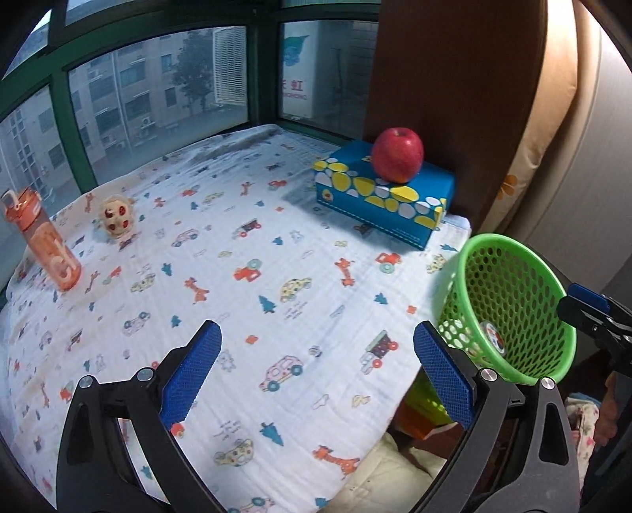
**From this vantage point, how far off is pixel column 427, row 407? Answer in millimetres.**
It's 383 mm away.

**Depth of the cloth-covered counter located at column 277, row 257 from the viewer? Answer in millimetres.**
About 362 mm.

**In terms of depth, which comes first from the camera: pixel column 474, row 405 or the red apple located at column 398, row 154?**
pixel column 474, row 405

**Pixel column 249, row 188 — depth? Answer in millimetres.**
487 mm, roughly.

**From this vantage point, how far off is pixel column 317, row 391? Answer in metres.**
Pixel column 317, row 391 sits about 0.231 m away.

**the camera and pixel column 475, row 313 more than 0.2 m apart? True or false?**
True

